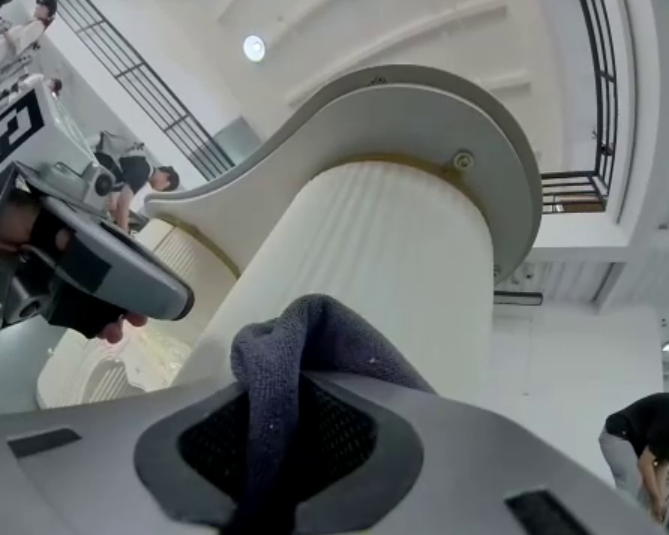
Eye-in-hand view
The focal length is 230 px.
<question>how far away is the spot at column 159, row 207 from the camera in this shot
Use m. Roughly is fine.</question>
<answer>0.56 meters</answer>
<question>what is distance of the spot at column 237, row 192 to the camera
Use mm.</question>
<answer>374 millimeters</answer>
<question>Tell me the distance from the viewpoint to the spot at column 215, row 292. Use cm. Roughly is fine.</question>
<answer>65 centimeters</answer>
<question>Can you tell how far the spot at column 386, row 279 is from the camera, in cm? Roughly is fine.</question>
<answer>16 centimeters</answer>
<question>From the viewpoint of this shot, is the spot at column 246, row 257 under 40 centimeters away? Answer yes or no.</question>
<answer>no</answer>
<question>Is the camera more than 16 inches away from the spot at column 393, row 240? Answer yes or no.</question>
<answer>no</answer>
